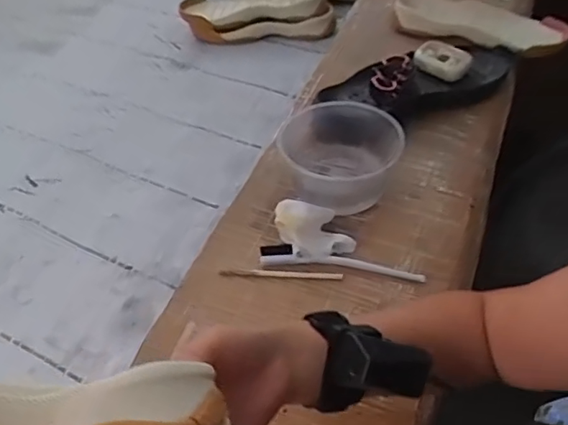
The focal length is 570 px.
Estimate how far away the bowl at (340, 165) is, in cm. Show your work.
Edge pixels: (275, 143), (405, 143)
Actual size parallel to the image plane ≈ 14.8 cm
Size in pixels = 405 − 275 = 130 px
Depth = focal length × actual size / size in pixels = 570 × 14.8 / 130 = 64.9 cm
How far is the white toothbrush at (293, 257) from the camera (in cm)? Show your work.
Edge pixels: (259, 258), (425, 276)
Actual size parallel to the image plane ≈ 17.3 cm
Size in pixels = √((425 − 259)² + (276 − 258)²) = 167 px
Depth = focal length × actual size / size in pixels = 570 × 17.3 / 167 = 59.0 cm
